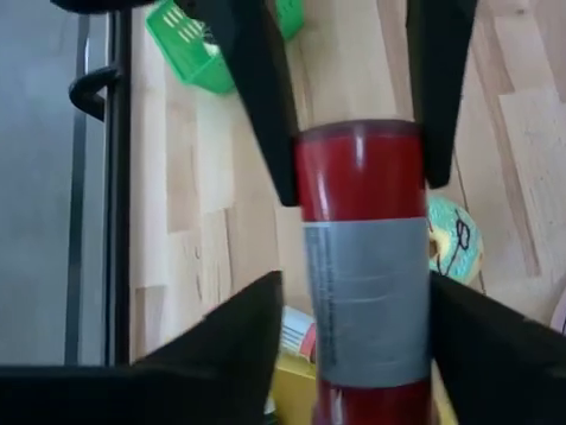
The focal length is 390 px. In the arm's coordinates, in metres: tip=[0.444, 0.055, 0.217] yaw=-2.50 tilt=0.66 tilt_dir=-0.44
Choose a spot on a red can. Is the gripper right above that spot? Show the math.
Red can: at (363, 255)
Where the gripper would land: (354, 284)
Offset right in the picture: about 0.009 m
Offset up in the picture: about 0.005 m
Picture right, in the arm's axes = (cos(yaw), sin(yaw)) = (cos(-2.50), sin(-2.50)) = (-0.801, -0.598)
Picture up, in the arm's axes = (-sin(yaw), cos(yaw)) = (0.598, -0.801)
Move = offset right * picture right + offset up * picture up = 0.009 * (-0.801, -0.598) + 0.005 * (0.598, -0.801) = (-0.004, -0.009) m
Goal = tip + move = (0.444, 0.055) + (-0.004, -0.009) = (0.440, 0.046) m
Distance to move = sqrt((-0.004)^2 + (-0.009)^2) = 0.010 m
Lined up (within 0.02 m)? 0.010 < 0.02, so yes
